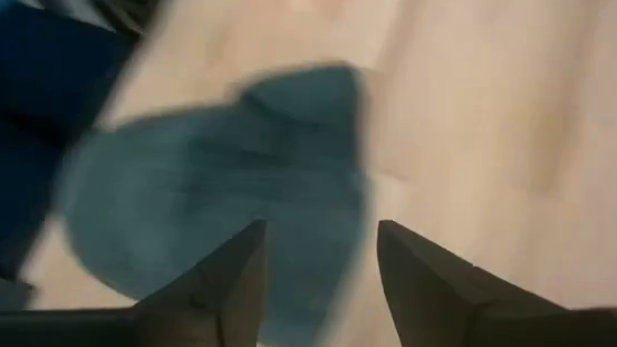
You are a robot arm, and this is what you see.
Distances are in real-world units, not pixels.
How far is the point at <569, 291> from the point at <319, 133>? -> 19 centimeters.
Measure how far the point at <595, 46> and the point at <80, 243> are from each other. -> 40 centimeters.
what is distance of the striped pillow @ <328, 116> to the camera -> Not found.
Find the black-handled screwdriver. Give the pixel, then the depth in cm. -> Not found.
